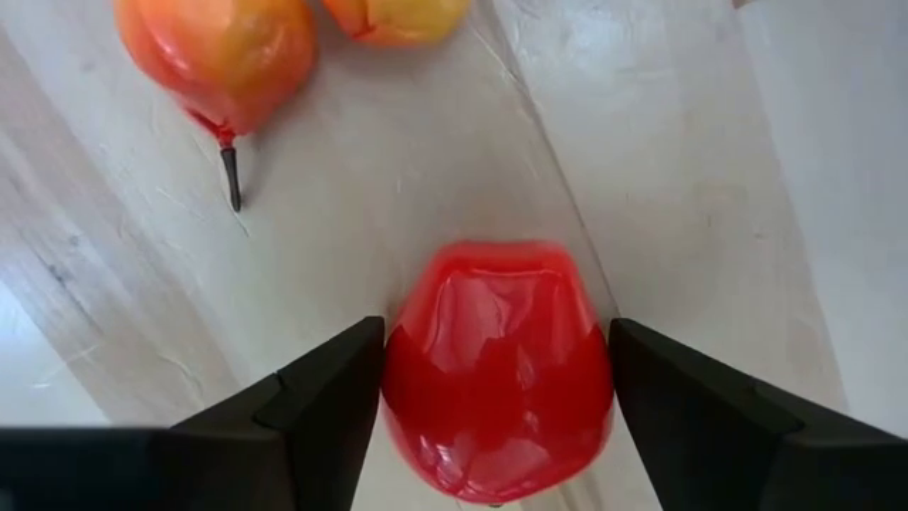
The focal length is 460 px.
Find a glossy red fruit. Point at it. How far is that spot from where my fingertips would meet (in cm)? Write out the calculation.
Where the fingertips would meet: at (500, 337), depth ≈ 10.9 cm
Glossy red fruit: at (497, 385), depth ≈ 9.1 cm
Forward = object depth - fingertip depth = 9.1 - 10.9 = -1.8 cm
Right of the fingertips ≈ -0.2 cm
Down from the fingertips ≈ 0.6 cm
Straight-line distance = √(forward² + right² + down²) = √((-1.8)² + (-0.2)² + 0.6²) = 1.9 cm
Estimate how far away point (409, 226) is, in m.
0.11
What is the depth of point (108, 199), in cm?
10.7
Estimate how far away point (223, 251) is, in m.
0.11
